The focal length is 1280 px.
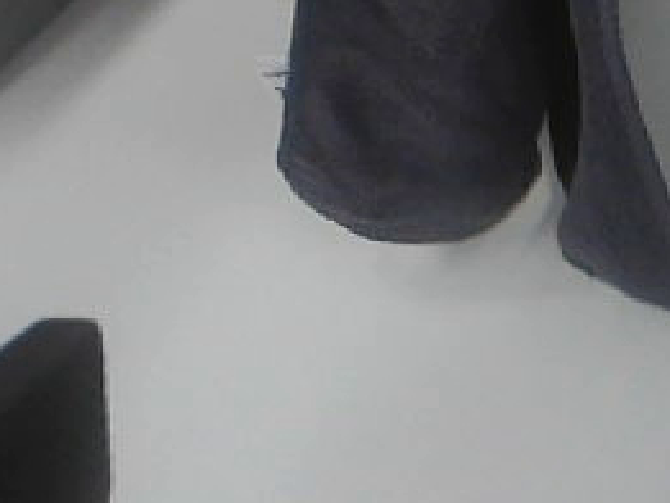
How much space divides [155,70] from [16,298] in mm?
111

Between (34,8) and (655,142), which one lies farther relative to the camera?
(34,8)

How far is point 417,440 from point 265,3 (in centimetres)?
22.1

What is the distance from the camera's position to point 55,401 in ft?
0.36

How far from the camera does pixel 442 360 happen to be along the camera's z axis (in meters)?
0.42

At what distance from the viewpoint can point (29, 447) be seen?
0.346 feet

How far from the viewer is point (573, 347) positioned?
1.344ft

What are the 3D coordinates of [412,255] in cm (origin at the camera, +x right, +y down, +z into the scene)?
(2.7, 0.1, 45.1)

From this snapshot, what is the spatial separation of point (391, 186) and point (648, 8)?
16.8 cm

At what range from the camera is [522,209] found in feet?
1.46

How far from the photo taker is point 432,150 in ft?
1.17

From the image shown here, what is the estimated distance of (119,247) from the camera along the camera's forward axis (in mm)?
500

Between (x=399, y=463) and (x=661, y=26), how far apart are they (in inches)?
7.43

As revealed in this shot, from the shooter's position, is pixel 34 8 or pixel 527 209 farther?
pixel 34 8

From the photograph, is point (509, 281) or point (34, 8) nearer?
point (509, 281)

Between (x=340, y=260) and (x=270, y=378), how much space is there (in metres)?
0.05

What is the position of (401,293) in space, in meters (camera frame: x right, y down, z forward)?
(0.023, 0.014, 0.443)

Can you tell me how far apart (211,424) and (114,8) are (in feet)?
0.73

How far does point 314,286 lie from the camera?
1.503 ft

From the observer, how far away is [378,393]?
42.6cm

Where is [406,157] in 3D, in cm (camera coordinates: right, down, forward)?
(2.0, -2.6, 35.8)
